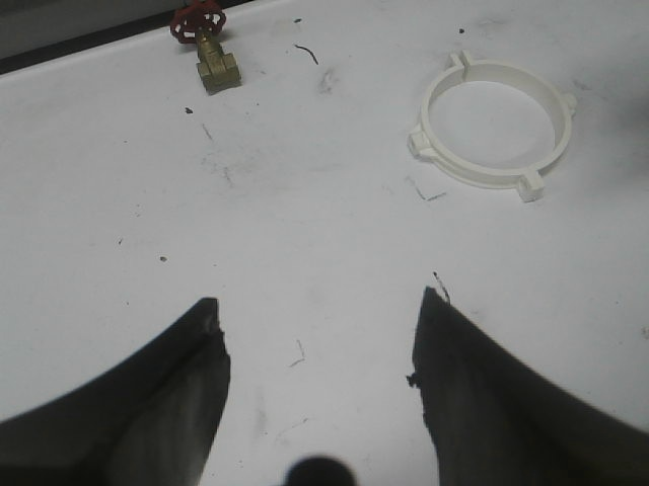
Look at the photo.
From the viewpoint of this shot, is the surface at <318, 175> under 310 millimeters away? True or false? False
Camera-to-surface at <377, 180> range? Maybe 408 millimeters.
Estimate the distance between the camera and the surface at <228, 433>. 321 millimeters from the camera.
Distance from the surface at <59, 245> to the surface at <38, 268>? Approximately 22 millimeters.
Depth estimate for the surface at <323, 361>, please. That's 342 millimeters.
